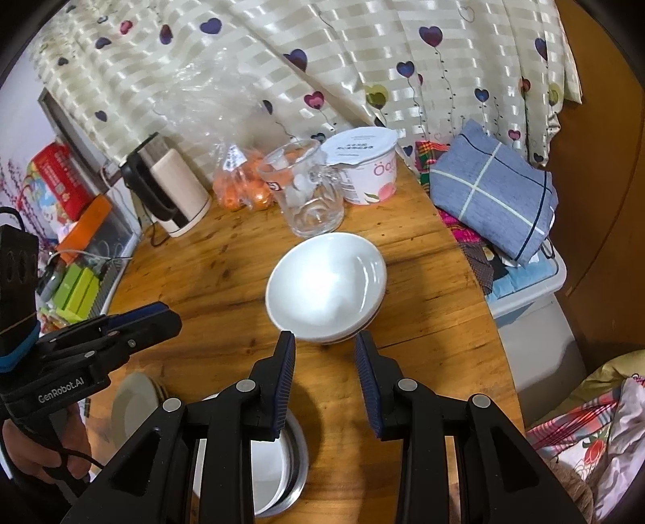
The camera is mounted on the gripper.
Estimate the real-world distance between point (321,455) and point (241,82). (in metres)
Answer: about 0.533 m
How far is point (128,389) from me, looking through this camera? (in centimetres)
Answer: about 26.2 cm
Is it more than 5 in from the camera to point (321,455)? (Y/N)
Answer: Y
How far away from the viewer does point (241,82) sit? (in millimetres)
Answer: about 317 mm
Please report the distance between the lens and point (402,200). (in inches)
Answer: about 13.1 in
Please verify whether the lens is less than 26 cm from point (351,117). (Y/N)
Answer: N
